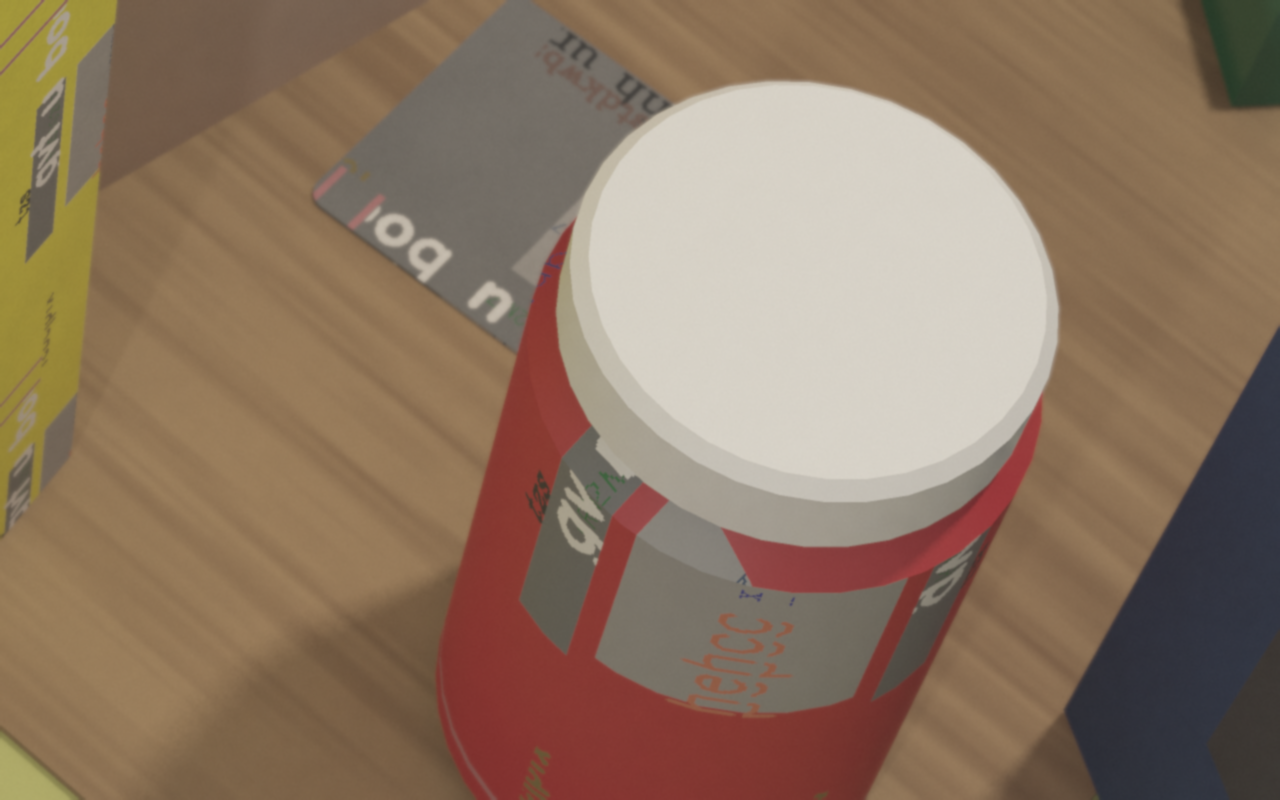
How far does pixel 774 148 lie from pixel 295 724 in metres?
0.130

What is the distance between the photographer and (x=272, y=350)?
2.055 feet

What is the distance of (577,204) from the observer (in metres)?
0.649

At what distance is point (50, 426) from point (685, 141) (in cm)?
12.5

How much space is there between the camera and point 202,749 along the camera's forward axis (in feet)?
1.937

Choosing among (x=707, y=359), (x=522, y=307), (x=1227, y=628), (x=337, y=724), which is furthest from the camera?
(x=522, y=307)

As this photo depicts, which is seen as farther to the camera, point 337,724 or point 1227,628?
point 337,724

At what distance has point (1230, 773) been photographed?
1.850 feet

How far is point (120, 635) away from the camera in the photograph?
0.597 metres

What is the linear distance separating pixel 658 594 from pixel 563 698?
0.125 feet

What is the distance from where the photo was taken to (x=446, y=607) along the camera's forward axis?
1.997 ft

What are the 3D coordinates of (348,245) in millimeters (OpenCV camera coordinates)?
(-45, -24, 638)

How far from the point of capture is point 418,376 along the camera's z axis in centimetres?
62.8

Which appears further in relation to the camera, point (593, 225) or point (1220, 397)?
point (1220, 397)

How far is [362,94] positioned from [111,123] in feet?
0.158

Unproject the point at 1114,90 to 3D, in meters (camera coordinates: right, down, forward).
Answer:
(0.078, -0.051, 0.679)

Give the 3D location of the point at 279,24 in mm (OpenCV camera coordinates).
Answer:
(-55, -58, 635)

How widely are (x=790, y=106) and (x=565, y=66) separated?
0.483 ft

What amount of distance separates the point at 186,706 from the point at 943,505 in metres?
0.140

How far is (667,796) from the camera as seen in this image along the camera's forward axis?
55.5 centimetres

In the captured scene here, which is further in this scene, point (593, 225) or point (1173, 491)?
point (1173, 491)

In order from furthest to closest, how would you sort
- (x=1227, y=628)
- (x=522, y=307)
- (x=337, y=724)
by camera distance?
(x=522, y=307) → (x=337, y=724) → (x=1227, y=628)

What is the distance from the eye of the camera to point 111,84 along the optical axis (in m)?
0.612
